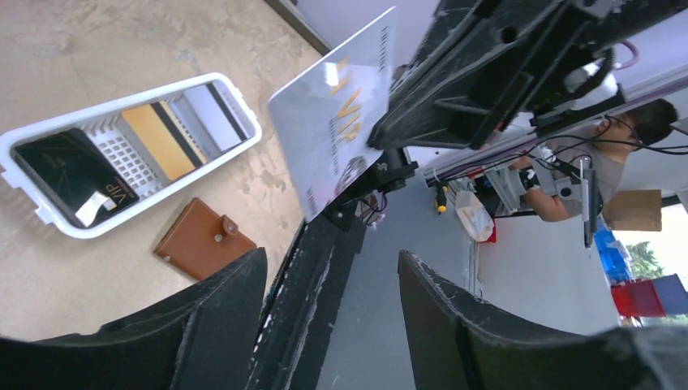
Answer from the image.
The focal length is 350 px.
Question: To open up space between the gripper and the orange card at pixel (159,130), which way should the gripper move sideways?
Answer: Right

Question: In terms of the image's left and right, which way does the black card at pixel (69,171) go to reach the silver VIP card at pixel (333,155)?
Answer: Right

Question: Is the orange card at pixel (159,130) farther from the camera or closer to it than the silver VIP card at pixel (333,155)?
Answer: Farther

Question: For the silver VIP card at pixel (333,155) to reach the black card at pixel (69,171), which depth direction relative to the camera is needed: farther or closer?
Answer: Farther

